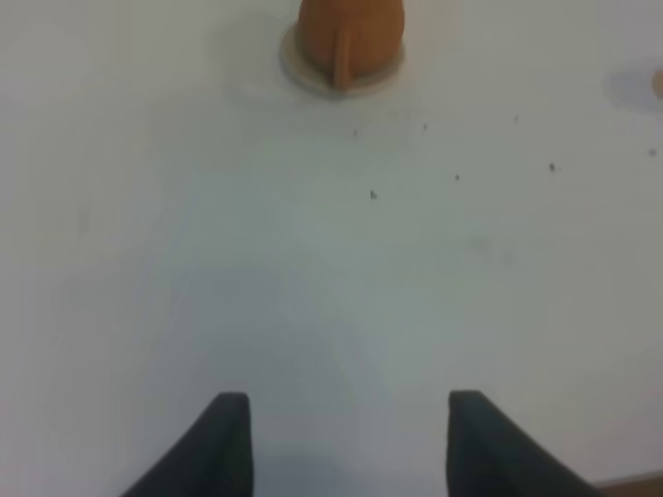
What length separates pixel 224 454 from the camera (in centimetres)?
9.5

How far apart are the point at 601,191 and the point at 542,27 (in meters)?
0.136

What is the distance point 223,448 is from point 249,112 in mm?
285

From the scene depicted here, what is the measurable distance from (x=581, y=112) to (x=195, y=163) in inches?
8.56

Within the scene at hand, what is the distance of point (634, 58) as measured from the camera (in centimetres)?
38.5

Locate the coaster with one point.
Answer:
[295, 69]

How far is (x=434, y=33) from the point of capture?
399mm

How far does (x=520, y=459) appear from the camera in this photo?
9.2 cm

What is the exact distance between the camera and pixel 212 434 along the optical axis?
0.099m

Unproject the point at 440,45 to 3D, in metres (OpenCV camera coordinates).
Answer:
(0.064, -0.129, 0.393)

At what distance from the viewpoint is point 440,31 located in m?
0.400

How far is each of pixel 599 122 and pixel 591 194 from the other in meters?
0.055

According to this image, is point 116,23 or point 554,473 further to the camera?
point 116,23

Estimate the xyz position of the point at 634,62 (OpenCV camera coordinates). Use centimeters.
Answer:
(18.0, -11.5, 38.3)

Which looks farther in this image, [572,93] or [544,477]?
[572,93]

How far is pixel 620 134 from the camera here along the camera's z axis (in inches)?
13.72

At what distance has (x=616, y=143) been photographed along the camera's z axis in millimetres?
344
